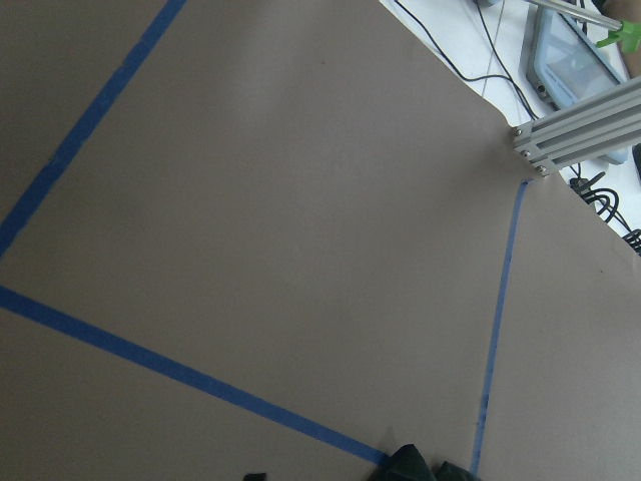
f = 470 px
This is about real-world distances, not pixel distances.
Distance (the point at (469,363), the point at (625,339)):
32.1 cm.
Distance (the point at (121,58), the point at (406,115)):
26.0 cm.
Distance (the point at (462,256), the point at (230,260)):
24.3 cm.
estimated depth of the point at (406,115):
45.5 cm.
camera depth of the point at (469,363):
43.0 cm.
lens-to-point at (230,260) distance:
32.3 cm.
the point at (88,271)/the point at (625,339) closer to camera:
The point at (88,271).
